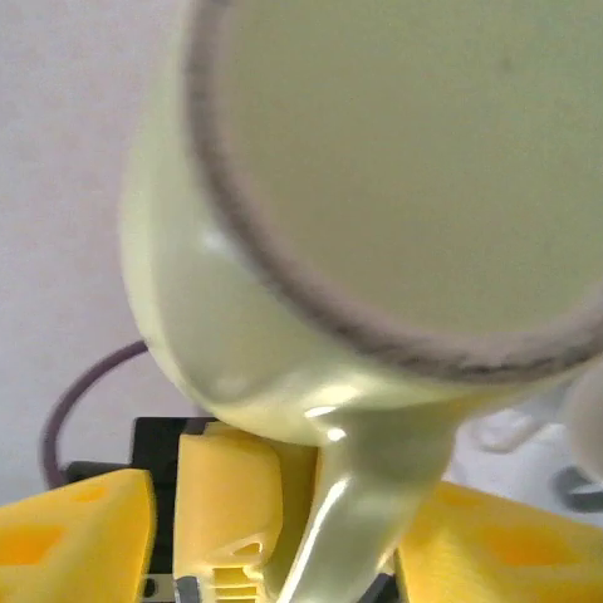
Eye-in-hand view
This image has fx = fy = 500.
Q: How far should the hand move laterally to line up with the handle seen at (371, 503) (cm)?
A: right: 1.3 cm
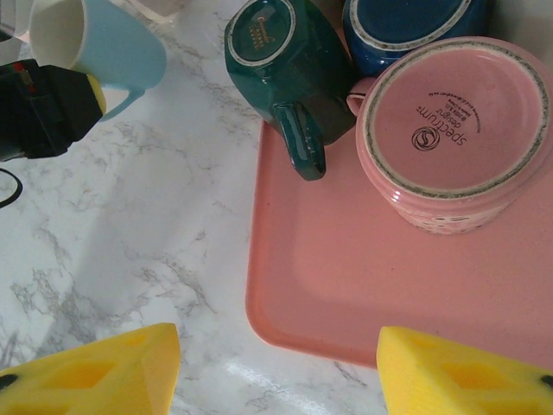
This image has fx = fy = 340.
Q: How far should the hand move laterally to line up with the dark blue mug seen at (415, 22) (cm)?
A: right: 7.8 cm
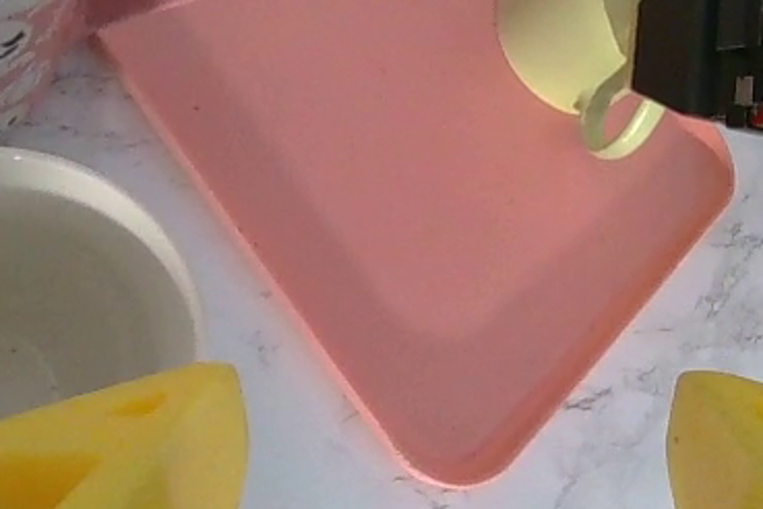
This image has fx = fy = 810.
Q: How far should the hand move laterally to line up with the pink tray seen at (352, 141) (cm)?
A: left: 4.6 cm
